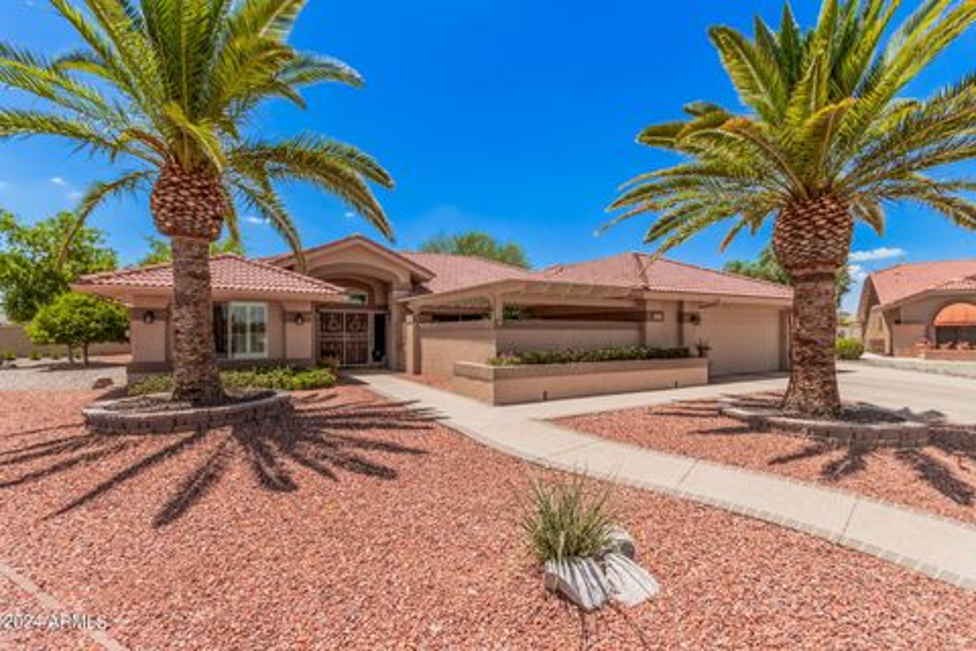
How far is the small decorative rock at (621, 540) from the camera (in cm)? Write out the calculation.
Edges: (608, 529), (635, 559)
True span ≈ 38.0 cm
Apparent span = √((635 - 608)² + (559 - 529)²) = 40 px
Focal length ≈ 440 px
Depth = focal length × true span / apparent span = 440 × 38.0 / 40 = 418.0 cm
